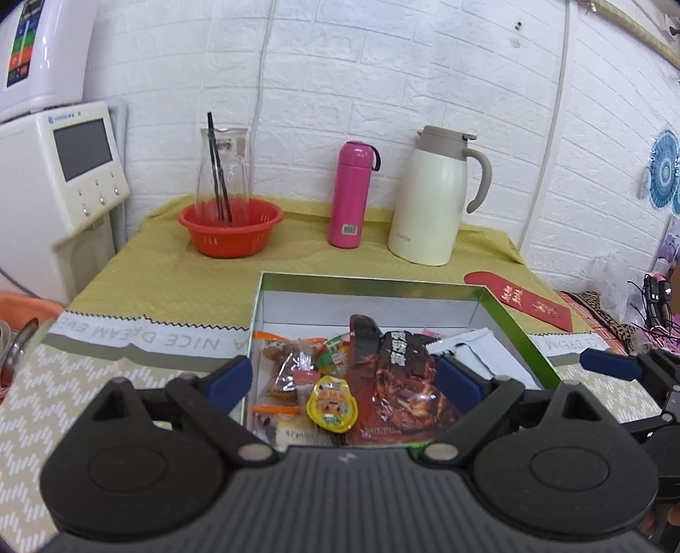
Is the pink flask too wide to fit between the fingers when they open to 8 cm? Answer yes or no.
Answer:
No.
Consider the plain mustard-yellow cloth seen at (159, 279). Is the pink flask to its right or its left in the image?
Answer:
right
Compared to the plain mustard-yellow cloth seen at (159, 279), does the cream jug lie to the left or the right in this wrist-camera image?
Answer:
right
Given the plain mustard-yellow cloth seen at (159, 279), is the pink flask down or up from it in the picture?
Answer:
up
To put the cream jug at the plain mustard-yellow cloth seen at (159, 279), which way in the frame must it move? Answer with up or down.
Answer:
down
